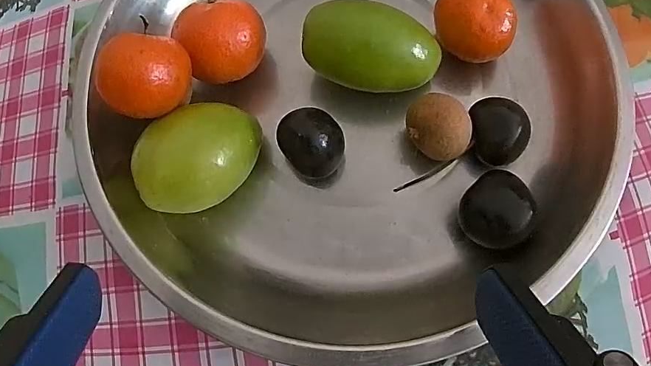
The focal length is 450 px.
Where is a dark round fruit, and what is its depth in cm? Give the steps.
Position in the image: (309, 136)
Edge pixels: (293, 110), (332, 173)
Size in the image = √((332 − 293)² + (173 − 110)²) = 74 px
True size ≈ 2.8 cm
Distance from the camera = focal length × true size / size in the image = 450 × 2.8 / 74 = 17.0 cm
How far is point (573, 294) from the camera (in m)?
0.148
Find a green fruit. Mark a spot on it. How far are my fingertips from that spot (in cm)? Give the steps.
Where the fingertips would meet: at (288, 262), depth ≈ 12.9 cm
Green fruit: at (367, 46), depth ≈ 16.9 cm
Forward = object depth − fingertip depth = 16.9 − 12.9 = 4.0 cm
Right of the fingertips ≈ 3.0 cm
Down from the fingertips ≈ -7.2 cm
Straight-line distance = √(forward² + right² + down²) = √(4.0² + 3.0² + (-7.2)²) = 8.8 cm
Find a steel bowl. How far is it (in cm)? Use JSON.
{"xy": [350, 272], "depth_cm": 16.6}
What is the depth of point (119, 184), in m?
0.167
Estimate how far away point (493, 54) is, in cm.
17.5
